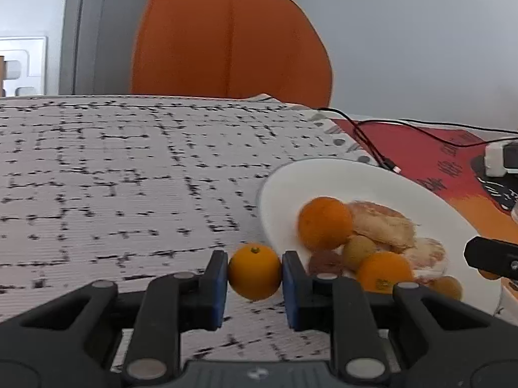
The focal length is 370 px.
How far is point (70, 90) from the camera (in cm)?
148.2
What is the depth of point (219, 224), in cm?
28.3
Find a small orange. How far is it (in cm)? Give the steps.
Pixel: (254, 270)
Opposite edges: (254, 244), (254, 301)
Apparent size = 301 - 244 = 57 px
Real size ≈ 2.2 cm
Depth = focal length · real size / apparent size = 370 · 2.2 / 57 = 14.3 cm
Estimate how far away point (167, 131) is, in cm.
38.3
